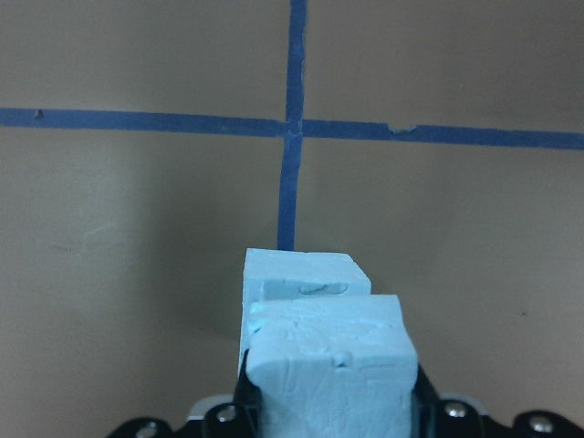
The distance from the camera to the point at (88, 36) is 22.2 centimeters.
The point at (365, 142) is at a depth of 24.0 centimeters.
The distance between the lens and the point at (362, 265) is 25.2 centimeters.
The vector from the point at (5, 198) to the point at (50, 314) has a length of 7.1 centimeters.
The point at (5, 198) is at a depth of 23.3 centimeters.
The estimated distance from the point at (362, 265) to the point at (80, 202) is 16.5 centimeters.
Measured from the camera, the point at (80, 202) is 23.6 centimeters away.
